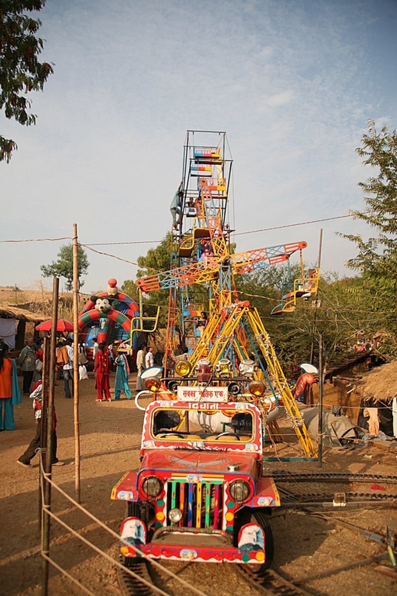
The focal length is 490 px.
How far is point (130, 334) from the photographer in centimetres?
2167

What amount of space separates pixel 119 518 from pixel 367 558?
125 inches

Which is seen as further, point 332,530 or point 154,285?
point 154,285

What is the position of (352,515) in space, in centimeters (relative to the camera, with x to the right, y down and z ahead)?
(216, 304, 681)

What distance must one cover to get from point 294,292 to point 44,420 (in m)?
8.62

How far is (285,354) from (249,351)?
4.85 feet

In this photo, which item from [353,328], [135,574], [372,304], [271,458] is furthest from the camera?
[353,328]

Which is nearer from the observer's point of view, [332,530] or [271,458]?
[332,530]

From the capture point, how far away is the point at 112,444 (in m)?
11.2

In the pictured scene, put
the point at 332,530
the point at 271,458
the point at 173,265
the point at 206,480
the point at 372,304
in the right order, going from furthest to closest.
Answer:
the point at 173,265
the point at 372,304
the point at 271,458
the point at 332,530
the point at 206,480

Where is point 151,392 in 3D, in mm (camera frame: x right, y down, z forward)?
(-655, 1319, 6809)

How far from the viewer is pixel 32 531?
605 cm

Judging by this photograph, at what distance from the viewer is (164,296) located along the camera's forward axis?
35812 mm

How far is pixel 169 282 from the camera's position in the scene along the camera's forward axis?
53.7 feet

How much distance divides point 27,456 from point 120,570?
4.38m

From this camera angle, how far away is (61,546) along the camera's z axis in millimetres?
5656

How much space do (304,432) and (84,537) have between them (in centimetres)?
552

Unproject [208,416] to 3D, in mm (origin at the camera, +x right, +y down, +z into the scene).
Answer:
(164, 1998, 8188)

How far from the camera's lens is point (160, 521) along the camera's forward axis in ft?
16.2

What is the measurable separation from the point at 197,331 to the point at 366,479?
14.2 metres

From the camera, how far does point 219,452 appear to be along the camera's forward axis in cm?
576

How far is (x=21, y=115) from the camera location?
1086 cm

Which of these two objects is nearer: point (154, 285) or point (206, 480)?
point (206, 480)
